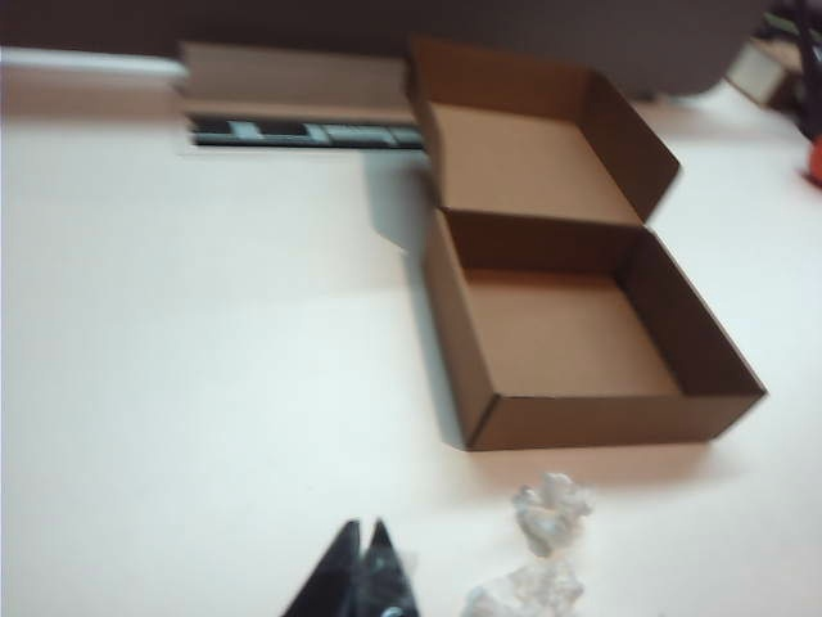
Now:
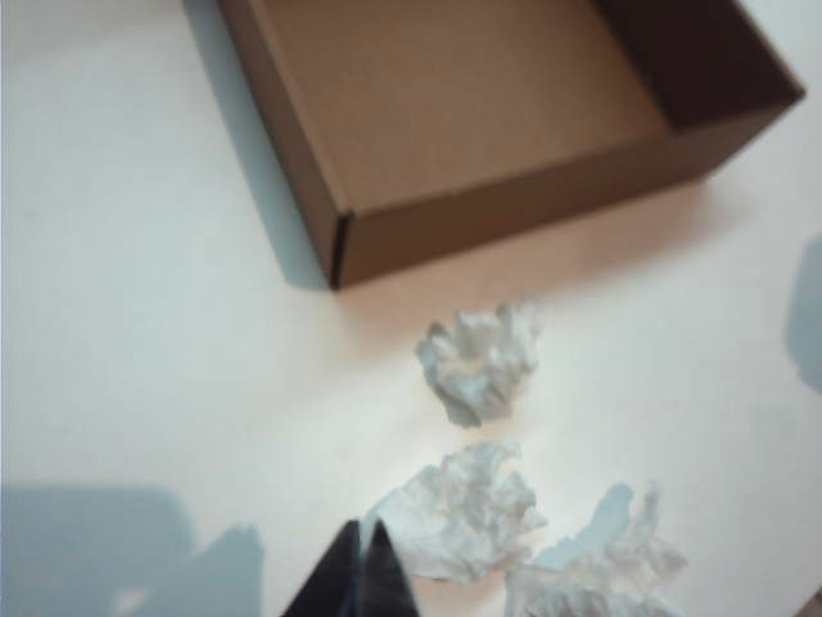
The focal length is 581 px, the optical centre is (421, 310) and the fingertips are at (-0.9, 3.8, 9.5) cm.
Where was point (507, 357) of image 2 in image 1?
[575, 499]
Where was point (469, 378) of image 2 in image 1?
[546, 519]
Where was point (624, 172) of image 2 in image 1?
[652, 416]
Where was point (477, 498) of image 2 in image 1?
[546, 586]
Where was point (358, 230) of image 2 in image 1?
[502, 405]
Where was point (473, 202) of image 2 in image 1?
[563, 408]
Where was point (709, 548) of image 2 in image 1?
out of view
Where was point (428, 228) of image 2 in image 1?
[535, 419]
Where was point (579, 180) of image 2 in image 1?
[625, 413]
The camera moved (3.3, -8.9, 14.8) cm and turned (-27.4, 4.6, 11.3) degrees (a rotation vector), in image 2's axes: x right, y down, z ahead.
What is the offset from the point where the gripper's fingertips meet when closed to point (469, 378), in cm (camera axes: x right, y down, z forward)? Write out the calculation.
Same point in image 1: (546, 519)
Lens distortion: small
Without the rotation = (546, 519) rotated by (27.4, -4.6, -11.3) degrees = (503, 211)
Parallax in y = 211 - 378 = -167 px
Pixels from centre = 211 - 310 = -99 px
Depth = (focal length * move down - pixels from centre * move ahead) / parallax = (581 * (-8.9) - (-99) * 14.8) / (-167) = (-5170.9 - (-1465.2)) / (-167) = -3705.7 / (-167) = 22.2 cm
Right of the camera = (x - centre x) * depth / focal length = (469 - 421) * 22.2 / 581 = 1.8 cm
Down from the camera = (y - centre y) * depth / focal length = (378 - 310) * 22.2 / 581 = 2.6 cm
From the fingertips = (right, down, depth) - fingertips = (1.8, 2.6, 22.2) - (-0.9, 3.8, 9.5) = (2.7, -1.2, 12.7) cm
Between the fingers? no
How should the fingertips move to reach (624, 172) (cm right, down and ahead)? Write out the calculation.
Same point in image 1: (652, 416)
Lens distortion: small
Without the rotation = (652, 416) rotated by (27.4, -4.6, -11.3) degrees = (597, 89)
Parallax in y = 89 - 172 = -83 px
Pixels from centre = 89 - 310 = -221 px
Depth = (focal length * move down - pixels from centre * move ahead) / parallax = (581 * (-8.9) - (-221) * 14.8) / (-83) = (-5170.9 - (-3270.8)) / (-83) = -1900.1 / (-83) = 22.9 cm
Right of the camera = (x - centre x) * depth / focal length = (624 - 421) * 22.9 / 581 = 8.0 cm
Down from the camera = (y - centre y) * depth / focal length = (172 - 310) * 22.9 / 581 = -5.4 cm
From the fingertips = (right, down, depth) - fingertips = (8.0, -5.4, 22.9) - (-0.9, 3.8, 9.5) = (8.9, -9.2, 13.4) cm
Between the fingers? no
